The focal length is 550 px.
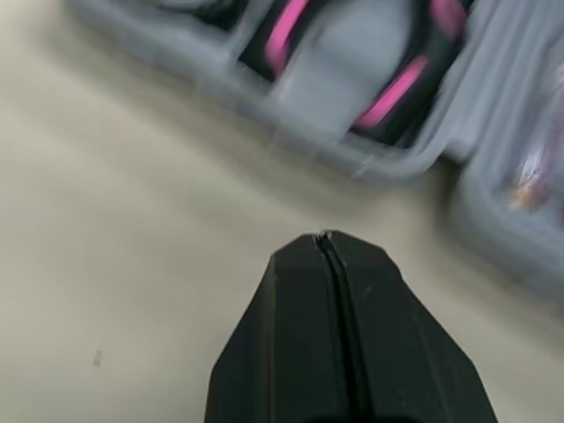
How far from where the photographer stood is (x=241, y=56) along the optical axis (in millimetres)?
144

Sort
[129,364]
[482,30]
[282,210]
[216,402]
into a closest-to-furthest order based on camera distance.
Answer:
[216,402], [129,364], [282,210], [482,30]

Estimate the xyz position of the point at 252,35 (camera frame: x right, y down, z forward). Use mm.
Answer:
(-8, -47, 148)

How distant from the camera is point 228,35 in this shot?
148 mm

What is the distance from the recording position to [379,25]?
6.56 inches

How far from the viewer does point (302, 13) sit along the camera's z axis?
0.154m

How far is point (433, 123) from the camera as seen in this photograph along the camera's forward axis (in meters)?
0.152

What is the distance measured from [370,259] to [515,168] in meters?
0.088

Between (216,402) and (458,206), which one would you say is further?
(458,206)

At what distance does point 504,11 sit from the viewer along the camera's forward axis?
0.588 ft

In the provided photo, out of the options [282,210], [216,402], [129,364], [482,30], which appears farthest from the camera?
[482,30]

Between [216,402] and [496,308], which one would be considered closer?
[216,402]

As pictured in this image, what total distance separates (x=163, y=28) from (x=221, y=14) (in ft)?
0.058

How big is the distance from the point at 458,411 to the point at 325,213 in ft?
0.281

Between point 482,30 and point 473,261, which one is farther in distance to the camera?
point 482,30

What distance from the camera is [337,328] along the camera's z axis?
67 millimetres

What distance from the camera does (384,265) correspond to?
7.7cm

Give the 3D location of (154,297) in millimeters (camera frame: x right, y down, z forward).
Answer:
(-29, 20, 123)

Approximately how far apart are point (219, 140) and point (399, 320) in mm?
90

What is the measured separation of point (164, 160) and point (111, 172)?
0.013 m

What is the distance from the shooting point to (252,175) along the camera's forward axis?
0.469 ft

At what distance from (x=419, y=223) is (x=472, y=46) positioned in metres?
0.062

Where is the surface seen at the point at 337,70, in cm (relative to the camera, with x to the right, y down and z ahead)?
(1.6, -3.9, 15.4)
